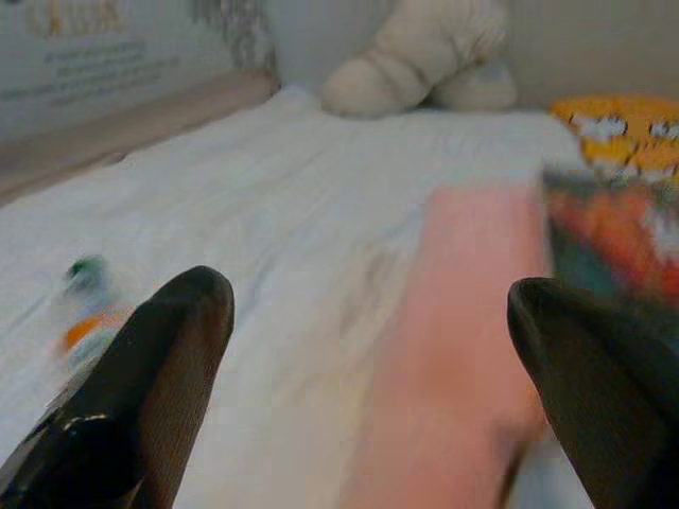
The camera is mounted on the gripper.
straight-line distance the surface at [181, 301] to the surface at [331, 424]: 0.236 meters
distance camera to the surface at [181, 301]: 0.079 meters
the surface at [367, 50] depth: 0.988 meters
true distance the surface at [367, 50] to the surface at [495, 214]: 0.833 meters
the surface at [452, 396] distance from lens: 0.169 meters
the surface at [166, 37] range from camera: 0.826 meters
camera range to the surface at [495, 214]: 0.280 meters
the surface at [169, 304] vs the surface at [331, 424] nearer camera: the surface at [169, 304]
